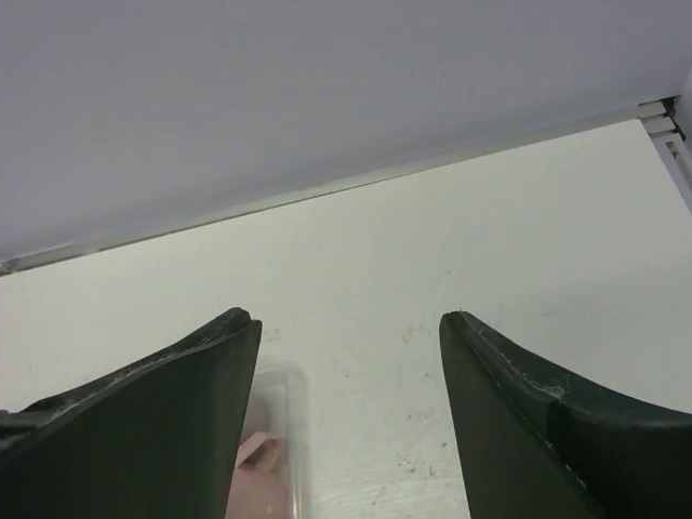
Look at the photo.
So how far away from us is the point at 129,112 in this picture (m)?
0.598
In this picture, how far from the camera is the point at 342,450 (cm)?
50.4
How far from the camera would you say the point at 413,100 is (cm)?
59.6
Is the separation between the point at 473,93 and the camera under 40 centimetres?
no
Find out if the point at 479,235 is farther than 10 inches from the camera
yes
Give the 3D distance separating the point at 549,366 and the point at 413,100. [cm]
55.1
